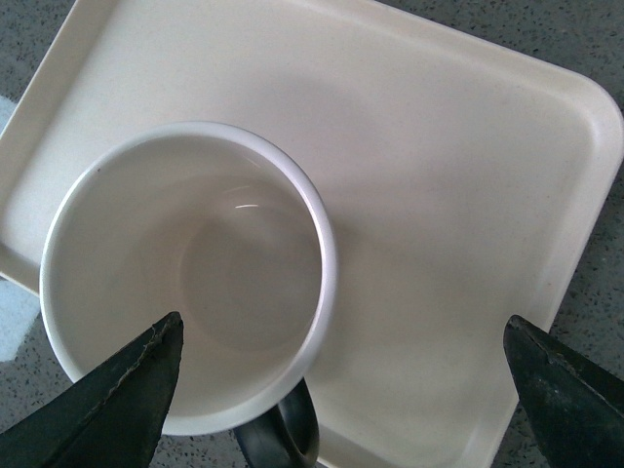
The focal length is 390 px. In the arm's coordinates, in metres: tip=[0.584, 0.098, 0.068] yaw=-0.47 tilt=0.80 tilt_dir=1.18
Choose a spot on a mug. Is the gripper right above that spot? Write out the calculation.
Mug: at (196, 219)
Spot straight below the gripper: (340, 335)
Offset right in the picture ~ -0.075 m
Offset up in the picture ~ 0.056 m
Picture right, in the arm's axes = (cos(yaw), sin(yaw)) = (cos(-0.47), sin(-0.47)) = (0.892, -0.453)
Picture up, in the arm's axes = (-sin(yaw), cos(yaw)) = (0.453, 0.892)
Move = offset right * picture right + offset up * picture up = -0.075 * (0.892, -0.453) + 0.056 * (0.453, 0.892) = (-0.042, 0.084) m
Target = tip + move = (0.584, 0.098) + (-0.042, 0.084) = (0.542, 0.182) m
Length of the move = sqrt((-0.042)**2 + 0.084**2) = 0.094 m
Lined up (within 0.02 m)? 0.094 >= 0.02, so no
